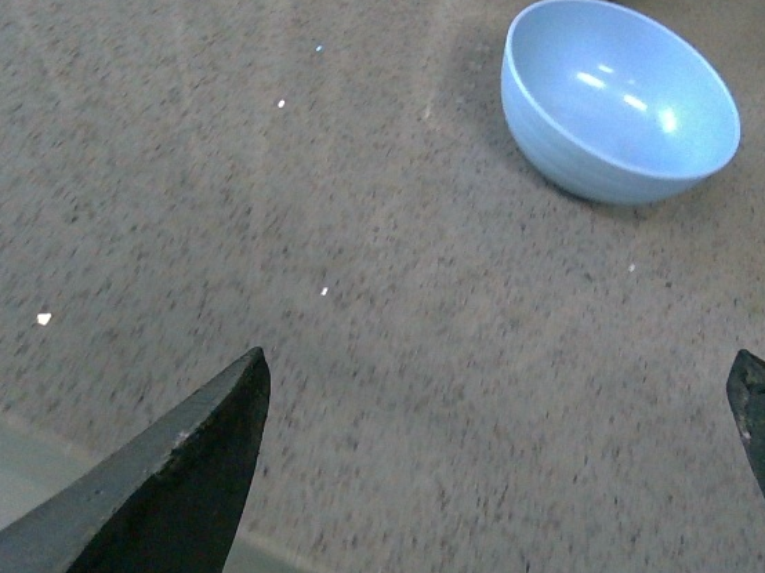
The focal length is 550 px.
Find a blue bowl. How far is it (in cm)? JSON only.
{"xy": [617, 111], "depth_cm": 35.2}
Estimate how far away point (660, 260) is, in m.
0.30
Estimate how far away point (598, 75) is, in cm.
35.2
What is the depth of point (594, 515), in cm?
21.9
